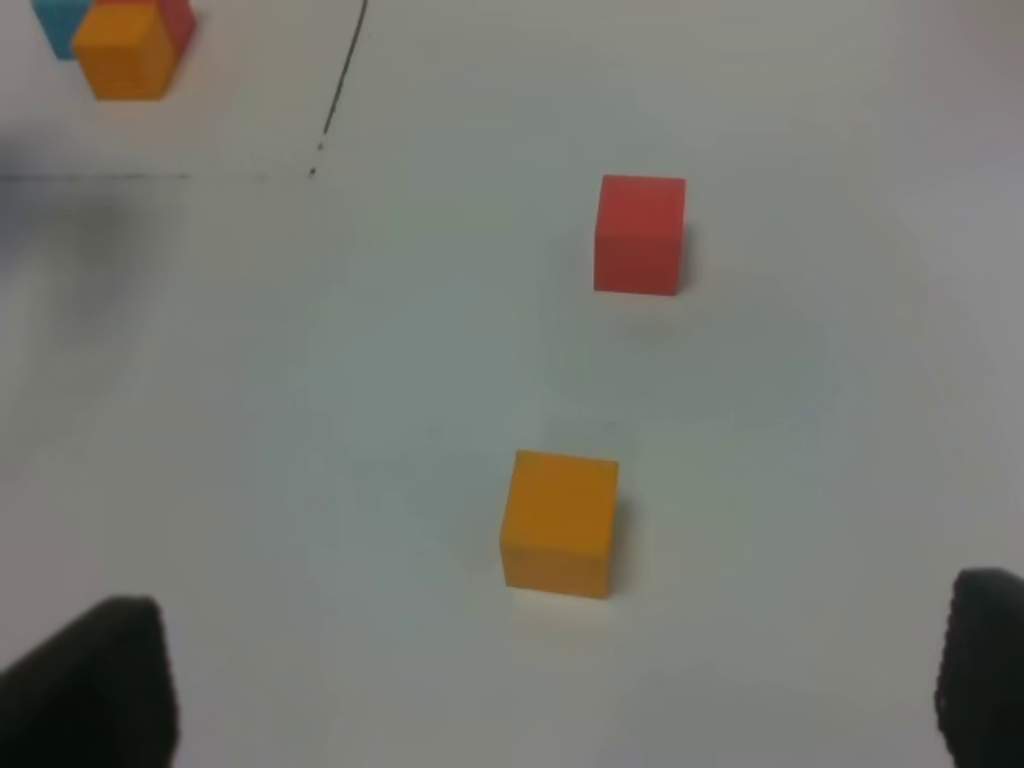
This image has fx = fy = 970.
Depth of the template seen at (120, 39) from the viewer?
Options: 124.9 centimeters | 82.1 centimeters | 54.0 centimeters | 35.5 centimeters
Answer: 54.0 centimeters
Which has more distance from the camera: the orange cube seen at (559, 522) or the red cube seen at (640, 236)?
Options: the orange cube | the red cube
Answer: the red cube
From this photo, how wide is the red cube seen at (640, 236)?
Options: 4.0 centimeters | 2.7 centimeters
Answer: 4.0 centimeters
